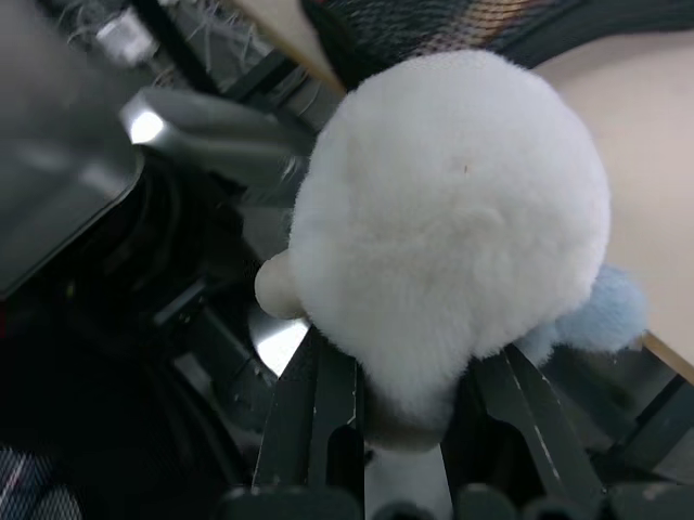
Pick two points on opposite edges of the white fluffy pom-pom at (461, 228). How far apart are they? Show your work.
True size ≈ 6.8 cm
Opposite edges: (274, 314), (601, 164)
Apparent size = √((601 - 274)² + (314 - 164)²) = 360 px
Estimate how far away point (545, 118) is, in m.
0.07
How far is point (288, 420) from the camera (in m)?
0.06
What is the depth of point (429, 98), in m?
0.07
